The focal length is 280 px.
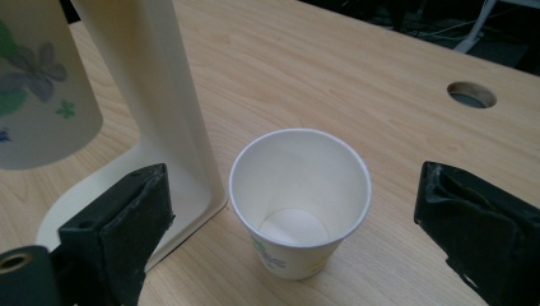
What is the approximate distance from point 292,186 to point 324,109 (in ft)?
0.437

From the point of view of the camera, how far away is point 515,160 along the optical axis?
24.8 centimetres

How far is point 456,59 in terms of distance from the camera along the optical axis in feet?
1.179

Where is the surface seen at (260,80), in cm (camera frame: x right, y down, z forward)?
(-1.1, -8.7, 33.6)

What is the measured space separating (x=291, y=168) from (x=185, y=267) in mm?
101

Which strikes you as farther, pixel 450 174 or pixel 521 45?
pixel 521 45

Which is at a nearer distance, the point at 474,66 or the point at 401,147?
the point at 401,147

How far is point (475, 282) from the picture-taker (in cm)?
6.9

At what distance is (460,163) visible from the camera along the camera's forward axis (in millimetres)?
247

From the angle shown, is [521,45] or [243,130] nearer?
[243,130]

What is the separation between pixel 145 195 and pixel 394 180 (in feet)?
0.706

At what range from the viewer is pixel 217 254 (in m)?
0.198

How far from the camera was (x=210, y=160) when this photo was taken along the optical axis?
0.185 m

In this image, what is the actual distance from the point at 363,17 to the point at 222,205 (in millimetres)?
1942

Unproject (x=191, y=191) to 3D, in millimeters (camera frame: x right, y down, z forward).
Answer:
(-61, 31, 216)

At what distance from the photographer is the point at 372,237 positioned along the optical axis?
20.3 centimetres

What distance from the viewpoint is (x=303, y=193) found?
0.200m

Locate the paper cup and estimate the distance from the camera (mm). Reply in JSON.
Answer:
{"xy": [299, 203], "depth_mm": 212}
